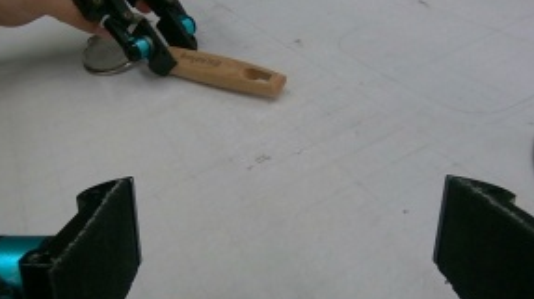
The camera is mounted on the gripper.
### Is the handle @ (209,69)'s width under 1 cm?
no

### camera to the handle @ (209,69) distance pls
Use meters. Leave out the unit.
0.296

